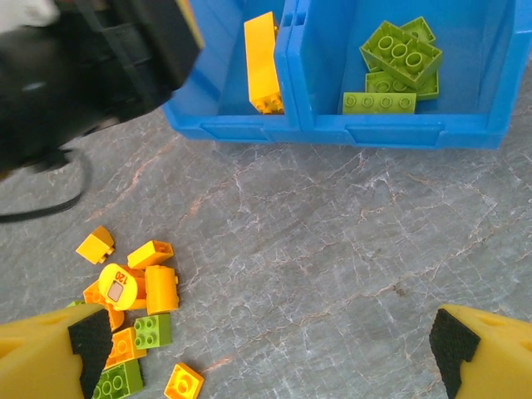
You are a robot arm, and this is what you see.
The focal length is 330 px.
To stop the thin lime green lego @ (x=120, y=381) from being pushed sideways into the long lime green brick @ (x=357, y=103), which side of the thin lime green lego @ (x=120, y=381) should a stopper go on, left or right, as the camera sees it? Answer: right
If this image were mirrored top-to-bottom, would the thin lime green lego @ (x=120, y=381) then be to the right or left of the long lime green brick @ (x=357, y=103)? Answer: left
